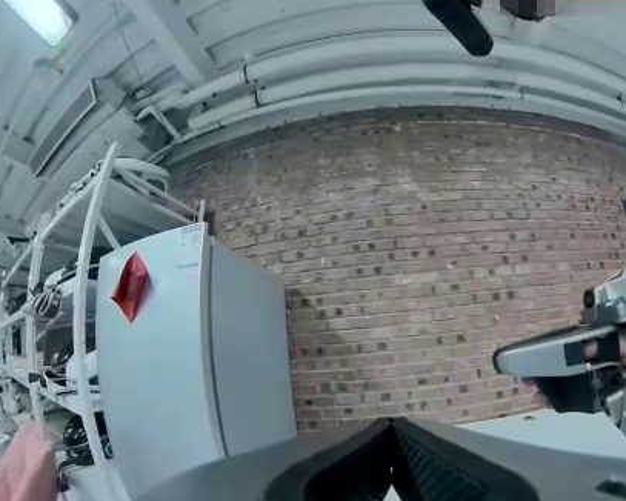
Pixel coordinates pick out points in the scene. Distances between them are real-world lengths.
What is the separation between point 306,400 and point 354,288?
581 mm

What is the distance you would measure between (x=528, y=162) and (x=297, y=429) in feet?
6.351

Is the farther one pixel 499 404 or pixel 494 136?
pixel 494 136

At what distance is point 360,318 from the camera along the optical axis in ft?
3.271

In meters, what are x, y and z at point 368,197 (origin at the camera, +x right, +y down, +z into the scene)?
(0.270, -0.277, 1.179)

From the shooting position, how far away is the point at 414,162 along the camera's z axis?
3.846 feet

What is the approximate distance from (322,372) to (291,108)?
1.594 m

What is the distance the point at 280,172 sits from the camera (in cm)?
140.3

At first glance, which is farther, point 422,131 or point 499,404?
point 422,131

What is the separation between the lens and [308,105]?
1.489 meters

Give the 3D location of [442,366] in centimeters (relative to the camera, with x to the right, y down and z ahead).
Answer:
(54.6, 49.8, 81.0)

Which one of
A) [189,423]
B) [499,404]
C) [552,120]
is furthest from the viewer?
[552,120]

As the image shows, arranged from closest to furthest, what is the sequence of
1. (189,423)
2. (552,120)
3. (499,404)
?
(189,423) → (499,404) → (552,120)

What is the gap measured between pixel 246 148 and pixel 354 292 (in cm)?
118.7

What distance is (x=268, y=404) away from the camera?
73.1 cm

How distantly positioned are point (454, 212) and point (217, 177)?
4.691 ft

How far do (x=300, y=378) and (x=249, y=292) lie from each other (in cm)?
51.1

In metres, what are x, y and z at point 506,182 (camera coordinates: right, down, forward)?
(0.992, -0.435, 0.981)

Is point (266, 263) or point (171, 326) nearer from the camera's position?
point (171, 326)

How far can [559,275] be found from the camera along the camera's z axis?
738 millimetres

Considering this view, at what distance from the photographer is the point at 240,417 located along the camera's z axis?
0.580 metres

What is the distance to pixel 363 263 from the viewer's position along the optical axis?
107.5 cm

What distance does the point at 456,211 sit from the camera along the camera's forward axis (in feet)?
3.332
